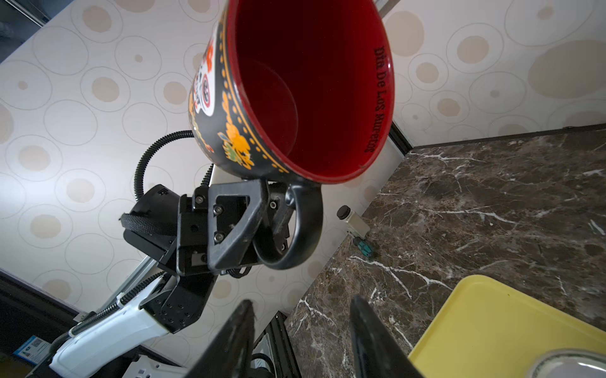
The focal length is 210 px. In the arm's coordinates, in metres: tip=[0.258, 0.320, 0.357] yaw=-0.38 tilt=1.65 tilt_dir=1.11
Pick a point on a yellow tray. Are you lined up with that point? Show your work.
Yellow tray: pixel (493, 328)
Going straight down, the gripper lands: below the picture
Gap right in the picture ≈ 0.061 m
Gap up in the picture ≈ 0.145 m
Picture right, in the arm's axes = (cos(yaw), sin(yaw)) = (cos(-0.38), sin(-0.38)) = (0.929, -0.371)
Picture up, in the arm's axes = (-sin(yaw), cos(yaw)) = (0.371, 0.929)
Move = gap right × picture right + gap up × picture up = 0.061 × (0.929, -0.371) + 0.145 × (0.371, 0.929) = (0.110, 0.112) m
New position = tip + move = (0.258, 0.320) + (0.110, 0.112) = (0.368, 0.432) m
Distance to move = √(0.110² + 0.112²) = 0.157 m
Lined up (within 0.02 m)? 0.157 ≥ 0.02, so no
